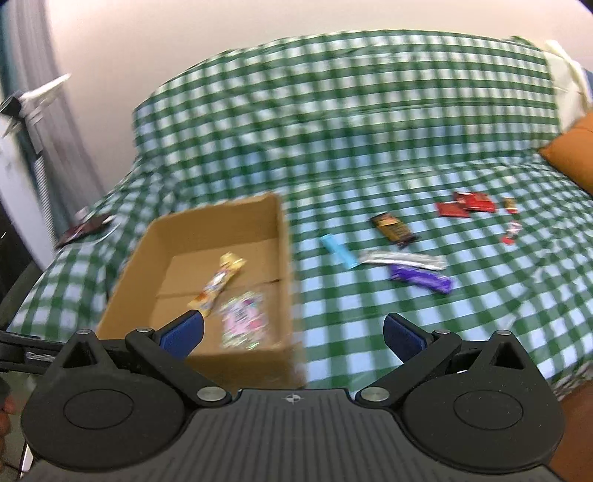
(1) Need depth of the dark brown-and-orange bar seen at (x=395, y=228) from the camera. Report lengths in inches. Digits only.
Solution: 22.0
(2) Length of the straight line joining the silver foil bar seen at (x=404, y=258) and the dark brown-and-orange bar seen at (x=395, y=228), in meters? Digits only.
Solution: 0.089
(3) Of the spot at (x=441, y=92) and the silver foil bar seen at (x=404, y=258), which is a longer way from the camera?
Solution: spot at (x=441, y=92)
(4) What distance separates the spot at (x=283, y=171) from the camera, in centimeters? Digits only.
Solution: 76.2
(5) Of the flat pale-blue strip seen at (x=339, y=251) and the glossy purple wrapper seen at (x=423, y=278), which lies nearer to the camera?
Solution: glossy purple wrapper
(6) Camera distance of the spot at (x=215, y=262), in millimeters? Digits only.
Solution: 556
